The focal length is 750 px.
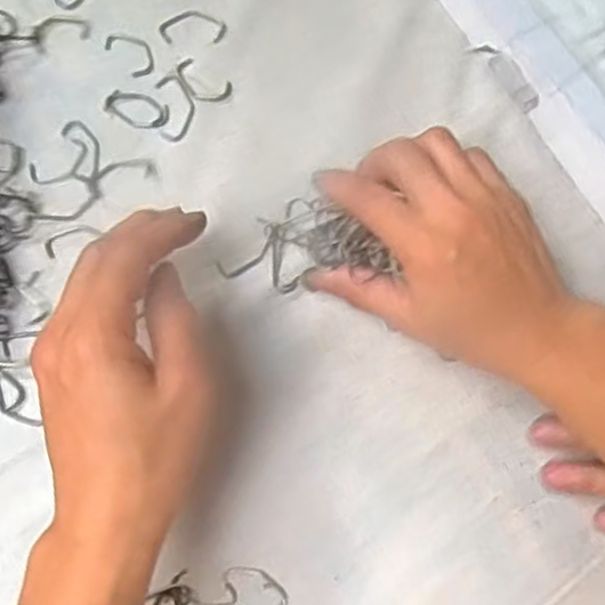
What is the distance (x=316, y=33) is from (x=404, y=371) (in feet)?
0.628

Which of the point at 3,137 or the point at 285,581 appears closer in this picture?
the point at 285,581

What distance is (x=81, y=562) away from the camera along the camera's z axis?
26.4 cm

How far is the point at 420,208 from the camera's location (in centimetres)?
34.4

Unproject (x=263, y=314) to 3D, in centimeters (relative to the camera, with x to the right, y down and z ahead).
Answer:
(-2.0, 0.6, 37.8)

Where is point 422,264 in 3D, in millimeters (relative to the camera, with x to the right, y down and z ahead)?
(54, -17, 337)

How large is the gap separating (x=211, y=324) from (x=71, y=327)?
0.350 ft

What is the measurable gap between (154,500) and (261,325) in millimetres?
126

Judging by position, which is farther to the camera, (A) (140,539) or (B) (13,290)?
(B) (13,290)

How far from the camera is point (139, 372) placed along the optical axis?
0.276 meters

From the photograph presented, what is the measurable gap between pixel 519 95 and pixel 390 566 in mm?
252

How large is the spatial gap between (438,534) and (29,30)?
341 mm

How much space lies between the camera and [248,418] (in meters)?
0.369

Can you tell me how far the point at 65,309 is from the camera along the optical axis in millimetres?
284

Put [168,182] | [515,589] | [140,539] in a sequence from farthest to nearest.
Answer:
[168,182], [515,589], [140,539]

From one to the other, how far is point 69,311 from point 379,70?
0.733 feet

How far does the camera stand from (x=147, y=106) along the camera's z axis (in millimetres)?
403

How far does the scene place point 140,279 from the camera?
0.950 feet

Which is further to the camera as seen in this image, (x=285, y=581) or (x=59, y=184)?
(x=59, y=184)

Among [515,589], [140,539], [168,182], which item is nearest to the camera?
[140,539]

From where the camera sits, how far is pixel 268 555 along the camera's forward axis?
0.358m

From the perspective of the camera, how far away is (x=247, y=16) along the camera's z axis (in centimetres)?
41.4

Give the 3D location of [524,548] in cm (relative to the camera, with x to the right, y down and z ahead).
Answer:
(10.4, 11.6, 35.7)
